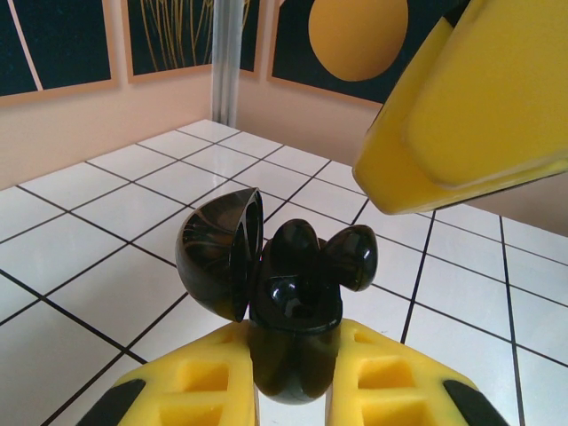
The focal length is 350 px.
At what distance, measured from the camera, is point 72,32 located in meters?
0.451

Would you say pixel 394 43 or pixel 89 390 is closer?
pixel 89 390

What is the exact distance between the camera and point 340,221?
48.9 centimetres

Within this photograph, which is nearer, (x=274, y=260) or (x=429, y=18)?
(x=274, y=260)

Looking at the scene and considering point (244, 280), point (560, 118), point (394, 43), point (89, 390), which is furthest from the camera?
point (394, 43)

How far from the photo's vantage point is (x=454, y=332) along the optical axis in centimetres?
34.6

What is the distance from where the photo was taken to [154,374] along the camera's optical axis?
66 millimetres

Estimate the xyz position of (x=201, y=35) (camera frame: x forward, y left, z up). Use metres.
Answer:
(0.666, 0.155, 0.344)

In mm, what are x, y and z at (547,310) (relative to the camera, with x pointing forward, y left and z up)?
(392, -299, -107)

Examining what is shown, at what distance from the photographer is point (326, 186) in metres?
0.572

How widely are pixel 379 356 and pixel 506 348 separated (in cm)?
34.7

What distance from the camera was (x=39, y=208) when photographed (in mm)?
417

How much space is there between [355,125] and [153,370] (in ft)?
2.207

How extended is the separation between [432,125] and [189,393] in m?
0.063

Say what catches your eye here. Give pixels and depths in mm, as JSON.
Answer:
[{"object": "open black case", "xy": [293, 310], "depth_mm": 80}]

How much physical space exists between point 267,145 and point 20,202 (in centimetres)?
40.6

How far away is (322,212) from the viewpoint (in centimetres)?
50.3

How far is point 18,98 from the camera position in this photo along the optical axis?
0.421 m
